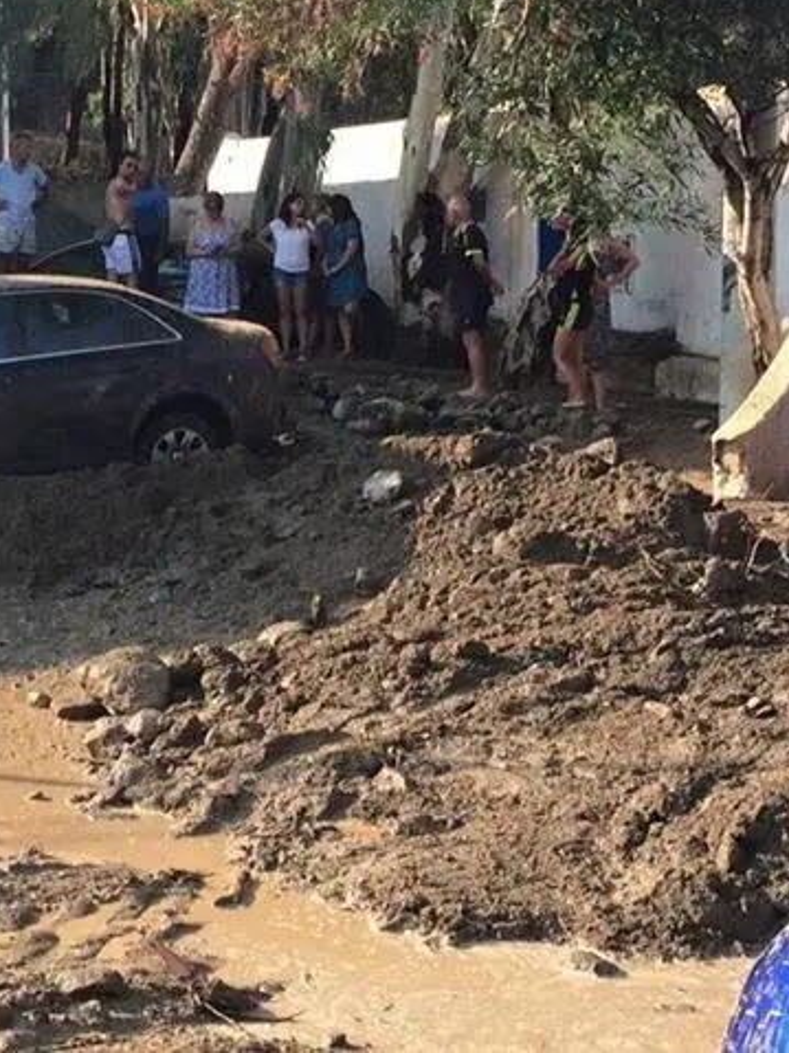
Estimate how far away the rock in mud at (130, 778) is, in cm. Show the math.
Edge pixels: (102, 797), (148, 758)
Actual size: about 24.3 cm
Size in pixels = sqrt((148 - 102)^2 + (797 - 758)^2) = 60 px
Focal length: about 2130 px
Depth = focal length * actual size / size in pixels = 2130 * 24.3 / 60 = 862.6 cm
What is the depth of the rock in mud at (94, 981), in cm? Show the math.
Edge pixels: (54, 985), (124, 977)
Actual size: about 20.1 cm
Size in pixels = sqrt((124 - 54)^2 + (985 - 977)^2) = 70 px
Depth = focal length * actual size / size in pixels = 2130 * 20.1 / 70 = 611.6 cm
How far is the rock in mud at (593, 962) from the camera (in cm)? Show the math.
Edge pixels: (569, 953), (625, 976)
Actual size: about 18.3 cm
Size in pixels = sqrt((625 - 569)^2 + (976 - 953)^2) = 61 px
Depth = focal length * actual size / size in pixels = 2130 * 18.3 / 61 = 639.0 cm
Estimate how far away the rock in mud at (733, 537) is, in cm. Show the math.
Edge pixels: (729, 509), (729, 559)
Actual size: about 25.0 cm
Size in pixels = 559 - 509 = 50 px
Depth = focal length * actual size / size in pixels = 2130 * 25.0 / 50 = 1065.0 cm
